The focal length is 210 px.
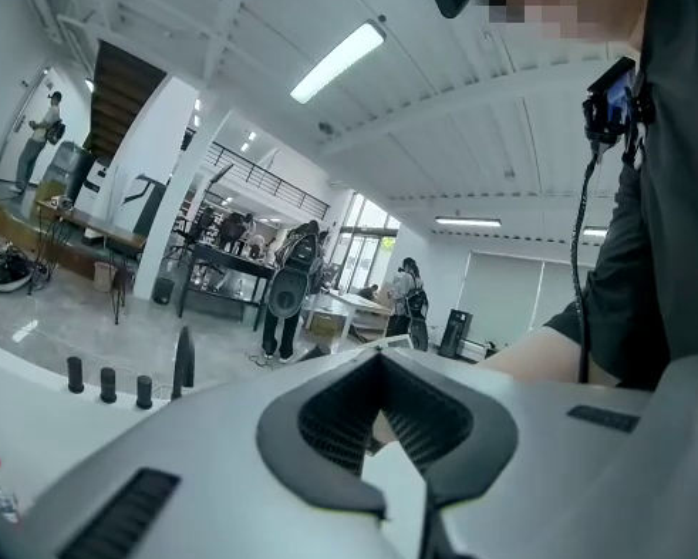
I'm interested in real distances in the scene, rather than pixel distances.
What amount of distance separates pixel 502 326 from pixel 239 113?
243.46 inches

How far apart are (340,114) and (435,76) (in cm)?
131.6

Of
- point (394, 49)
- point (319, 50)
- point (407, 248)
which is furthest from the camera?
point (407, 248)

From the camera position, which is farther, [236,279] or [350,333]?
[350,333]

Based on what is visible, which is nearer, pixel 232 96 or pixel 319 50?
pixel 319 50

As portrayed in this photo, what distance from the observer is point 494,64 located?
0.888 metres

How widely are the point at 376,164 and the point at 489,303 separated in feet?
12.631

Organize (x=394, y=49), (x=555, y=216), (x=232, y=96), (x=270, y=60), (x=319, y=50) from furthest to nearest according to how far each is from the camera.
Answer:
(x=555, y=216) > (x=232, y=96) > (x=270, y=60) > (x=319, y=50) > (x=394, y=49)

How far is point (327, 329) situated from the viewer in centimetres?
381.0

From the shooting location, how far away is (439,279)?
491.7cm

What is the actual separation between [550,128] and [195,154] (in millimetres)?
3944

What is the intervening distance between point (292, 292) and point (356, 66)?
2.309 meters

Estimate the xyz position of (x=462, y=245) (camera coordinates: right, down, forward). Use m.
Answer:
(2.685, -0.762, 4.582)

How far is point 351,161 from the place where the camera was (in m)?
3.283

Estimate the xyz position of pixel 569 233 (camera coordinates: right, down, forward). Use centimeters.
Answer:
(396.7, -68.4, 264.1)

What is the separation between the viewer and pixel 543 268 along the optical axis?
136.90 inches

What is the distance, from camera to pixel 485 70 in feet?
3.186

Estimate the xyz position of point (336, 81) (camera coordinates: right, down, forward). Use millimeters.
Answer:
(-200, -2025, 1676)

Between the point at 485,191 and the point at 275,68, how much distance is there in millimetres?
3276

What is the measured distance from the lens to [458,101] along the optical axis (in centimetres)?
127.0

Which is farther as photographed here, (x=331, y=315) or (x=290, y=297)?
(x=331, y=315)

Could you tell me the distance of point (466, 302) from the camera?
15.031 feet

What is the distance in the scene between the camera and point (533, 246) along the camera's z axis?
11.529 feet
